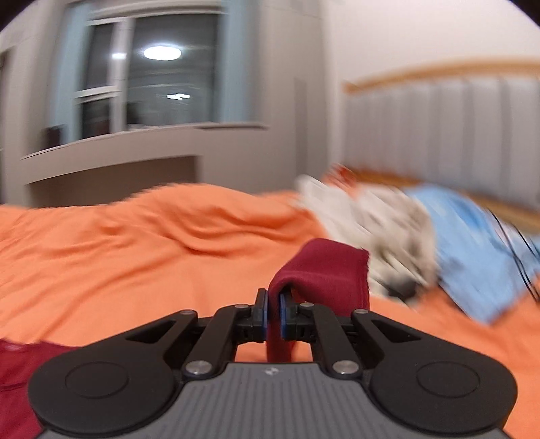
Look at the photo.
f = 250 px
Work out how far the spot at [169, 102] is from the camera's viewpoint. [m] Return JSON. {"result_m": 2.06}
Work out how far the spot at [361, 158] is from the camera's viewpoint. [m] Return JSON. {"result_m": 1.22}
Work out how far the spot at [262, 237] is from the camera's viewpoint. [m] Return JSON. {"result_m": 0.67}
